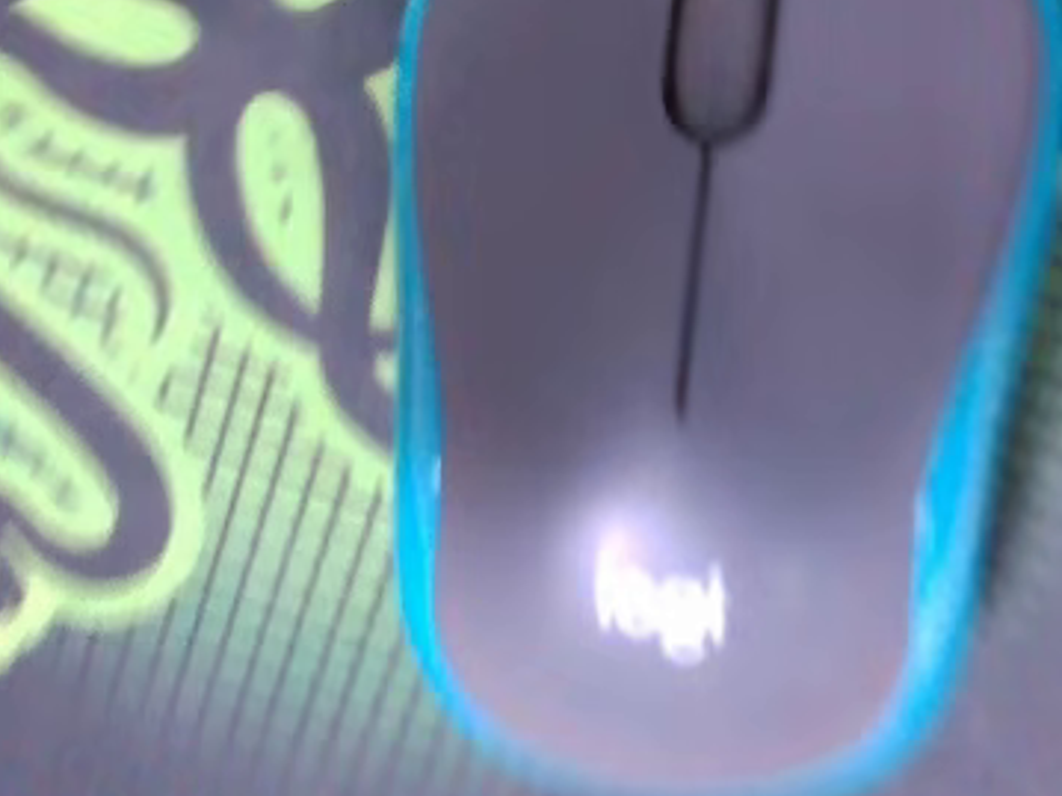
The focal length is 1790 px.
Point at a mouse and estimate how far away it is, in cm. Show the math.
Location: (738, 113)
Edges: (402, 303), (1032, 308)
Size in the image = sqrt((1032 - 402)^2 + (308 - 303)^2) = 630 px
Physical size: about 5.4 cm
Depth = focal length * physical size / size in the image = 1790 * 5.4 / 630 = 15.3 cm
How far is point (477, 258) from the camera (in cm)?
15.4
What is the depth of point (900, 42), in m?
0.147
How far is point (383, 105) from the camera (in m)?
0.177
